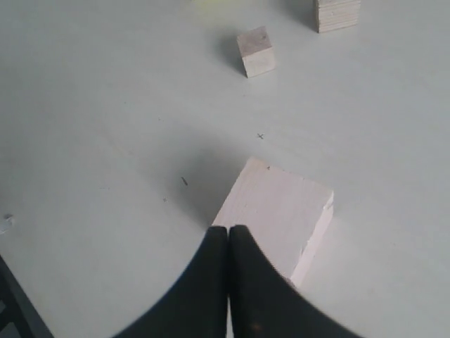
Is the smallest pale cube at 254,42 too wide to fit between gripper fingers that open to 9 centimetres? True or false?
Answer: false
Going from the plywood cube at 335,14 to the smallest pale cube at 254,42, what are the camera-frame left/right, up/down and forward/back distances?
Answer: left 10.1 centimetres, down 3.6 centimetres, back 0.3 centimetres
